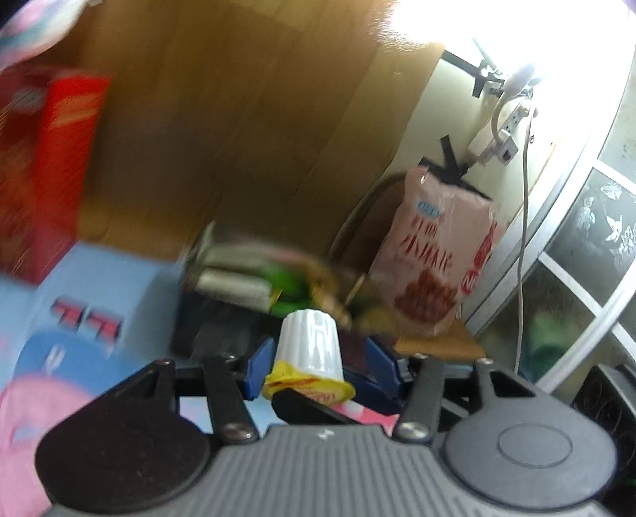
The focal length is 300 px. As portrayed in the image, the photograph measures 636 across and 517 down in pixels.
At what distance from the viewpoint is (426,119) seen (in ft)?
1.231

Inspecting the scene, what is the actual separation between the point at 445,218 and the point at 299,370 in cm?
35.2

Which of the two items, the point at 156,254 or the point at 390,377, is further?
the point at 156,254

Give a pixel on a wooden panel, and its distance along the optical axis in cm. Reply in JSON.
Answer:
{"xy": [247, 131], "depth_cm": 29.6}

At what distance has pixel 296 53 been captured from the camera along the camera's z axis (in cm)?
25.4

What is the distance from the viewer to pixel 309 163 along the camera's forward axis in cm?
34.4

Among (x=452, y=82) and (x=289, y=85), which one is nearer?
(x=289, y=85)

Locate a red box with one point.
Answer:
[52,167]

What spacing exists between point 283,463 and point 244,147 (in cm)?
32.7

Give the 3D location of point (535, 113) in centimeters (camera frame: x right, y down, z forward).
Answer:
(32.8, -25.1, 32.5)

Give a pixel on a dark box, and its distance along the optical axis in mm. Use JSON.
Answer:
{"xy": [223, 318], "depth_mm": 215}

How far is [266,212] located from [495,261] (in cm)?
54.1

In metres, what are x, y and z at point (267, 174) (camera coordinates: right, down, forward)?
(-0.069, -0.119, 0.339)

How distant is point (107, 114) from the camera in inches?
8.86

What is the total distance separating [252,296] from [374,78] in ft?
0.931

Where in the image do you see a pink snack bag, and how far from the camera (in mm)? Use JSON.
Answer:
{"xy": [437, 254], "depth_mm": 410}

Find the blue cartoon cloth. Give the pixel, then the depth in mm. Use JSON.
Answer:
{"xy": [111, 294], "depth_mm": 240}

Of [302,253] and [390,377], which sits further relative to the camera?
[302,253]

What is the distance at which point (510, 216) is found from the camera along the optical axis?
0.567 meters

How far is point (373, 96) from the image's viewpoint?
0.308 m

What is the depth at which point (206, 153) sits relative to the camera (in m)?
0.298

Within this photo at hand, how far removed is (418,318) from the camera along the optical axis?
444 mm

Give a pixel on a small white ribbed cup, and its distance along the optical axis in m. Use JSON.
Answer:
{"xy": [311, 343], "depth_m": 0.144}
